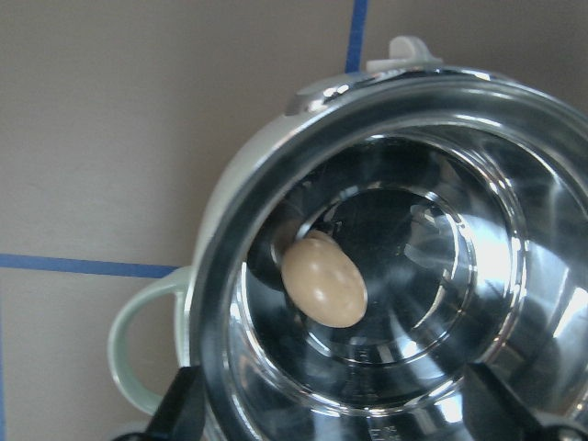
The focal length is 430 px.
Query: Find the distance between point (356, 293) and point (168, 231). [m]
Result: 0.137 m.
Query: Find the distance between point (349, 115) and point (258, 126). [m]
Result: 0.131 m.
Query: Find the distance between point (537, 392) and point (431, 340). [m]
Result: 0.070 m.
